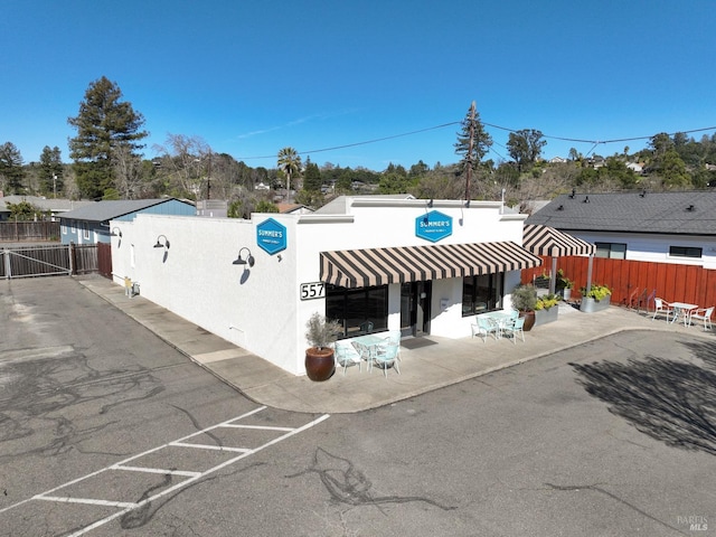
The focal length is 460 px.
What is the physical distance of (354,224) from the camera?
1190 centimetres

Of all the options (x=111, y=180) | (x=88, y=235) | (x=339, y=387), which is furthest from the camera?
(x=111, y=180)

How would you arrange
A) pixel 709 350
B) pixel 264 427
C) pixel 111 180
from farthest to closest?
pixel 111 180, pixel 709 350, pixel 264 427

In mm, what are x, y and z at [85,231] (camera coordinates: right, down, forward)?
(-19635, -2701, 32969)

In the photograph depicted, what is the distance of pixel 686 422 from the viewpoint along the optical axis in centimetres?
892

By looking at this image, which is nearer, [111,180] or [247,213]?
[247,213]

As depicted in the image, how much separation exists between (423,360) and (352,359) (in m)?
1.98

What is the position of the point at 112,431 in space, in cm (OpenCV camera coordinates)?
(-445, 295, 830)

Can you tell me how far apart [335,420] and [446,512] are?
3.23m

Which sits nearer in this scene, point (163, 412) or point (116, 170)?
point (163, 412)

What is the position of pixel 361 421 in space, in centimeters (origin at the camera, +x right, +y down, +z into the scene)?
(8, 293, 878)

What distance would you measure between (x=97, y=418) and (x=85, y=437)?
2.65ft

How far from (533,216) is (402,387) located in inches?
840

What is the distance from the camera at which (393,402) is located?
9688 mm

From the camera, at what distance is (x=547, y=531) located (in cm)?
567

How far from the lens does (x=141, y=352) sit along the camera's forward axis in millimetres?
13156

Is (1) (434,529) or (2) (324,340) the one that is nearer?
(1) (434,529)

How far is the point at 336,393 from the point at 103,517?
5049 mm

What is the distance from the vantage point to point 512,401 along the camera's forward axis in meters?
9.86

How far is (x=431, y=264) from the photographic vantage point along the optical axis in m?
12.4

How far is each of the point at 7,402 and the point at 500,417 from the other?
33.3 ft

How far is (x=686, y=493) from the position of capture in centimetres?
648

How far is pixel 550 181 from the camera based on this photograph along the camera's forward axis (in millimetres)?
65000
